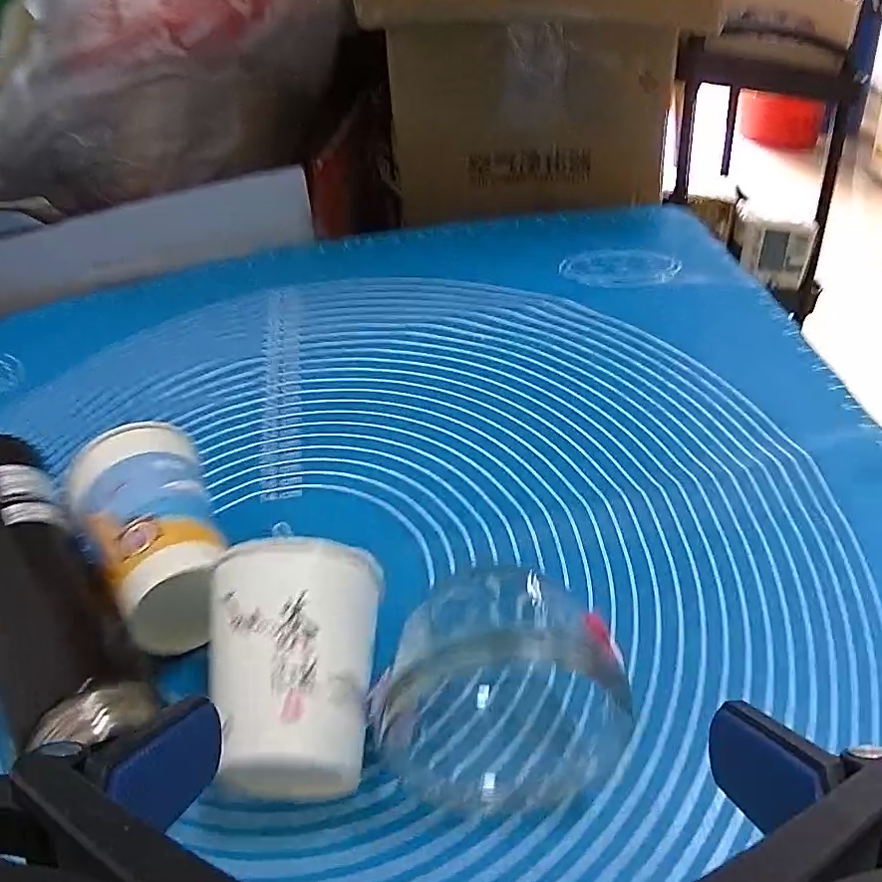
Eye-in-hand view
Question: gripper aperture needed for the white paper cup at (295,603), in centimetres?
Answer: 5.6 cm

